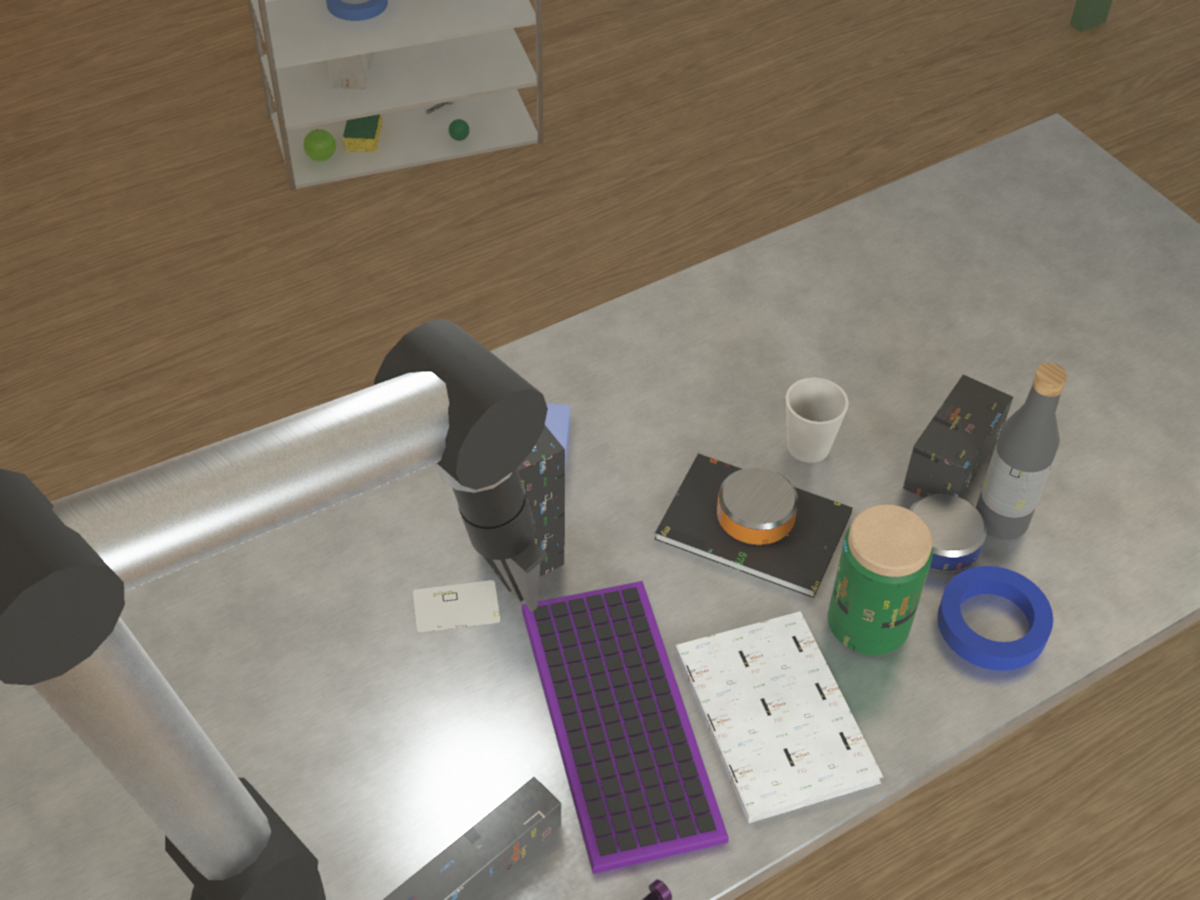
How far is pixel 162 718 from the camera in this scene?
1.062 metres

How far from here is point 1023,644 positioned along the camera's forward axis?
1.574m

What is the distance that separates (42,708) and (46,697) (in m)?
0.587

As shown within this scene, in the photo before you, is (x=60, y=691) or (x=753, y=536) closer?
(x=60, y=691)

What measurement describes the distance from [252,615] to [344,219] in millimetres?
1513

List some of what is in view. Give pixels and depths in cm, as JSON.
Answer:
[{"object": "can", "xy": [757, 506], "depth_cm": 165.4}, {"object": "bottle", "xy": [1023, 458], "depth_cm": 159.0}]

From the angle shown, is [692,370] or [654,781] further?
[692,370]

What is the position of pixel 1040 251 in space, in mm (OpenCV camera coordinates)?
(564, -254, 1994)

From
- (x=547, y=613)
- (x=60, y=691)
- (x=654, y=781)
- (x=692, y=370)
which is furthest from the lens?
(x=692, y=370)

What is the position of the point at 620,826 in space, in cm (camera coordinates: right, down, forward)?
(1.9, 34.9, 144.3)

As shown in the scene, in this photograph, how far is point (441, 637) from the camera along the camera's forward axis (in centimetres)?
159.5

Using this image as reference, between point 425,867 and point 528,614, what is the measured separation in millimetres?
306

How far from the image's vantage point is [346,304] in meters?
2.835

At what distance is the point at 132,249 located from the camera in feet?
9.579

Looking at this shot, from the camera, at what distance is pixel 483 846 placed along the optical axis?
4.585ft

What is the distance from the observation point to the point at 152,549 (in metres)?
0.949

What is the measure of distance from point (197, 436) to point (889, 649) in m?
1.442

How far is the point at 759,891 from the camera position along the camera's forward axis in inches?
83.21
